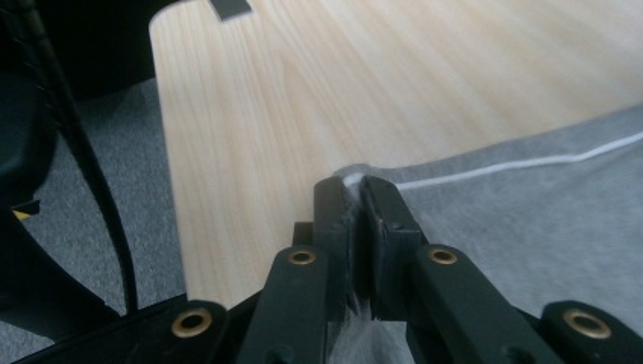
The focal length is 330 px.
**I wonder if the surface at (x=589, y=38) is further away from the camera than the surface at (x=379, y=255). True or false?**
true

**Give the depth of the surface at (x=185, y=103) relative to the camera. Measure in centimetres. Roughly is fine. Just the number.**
17

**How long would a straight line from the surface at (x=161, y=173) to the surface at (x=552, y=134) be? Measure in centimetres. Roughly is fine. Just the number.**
94

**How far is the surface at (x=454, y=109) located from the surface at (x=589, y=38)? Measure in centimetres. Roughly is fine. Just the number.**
9

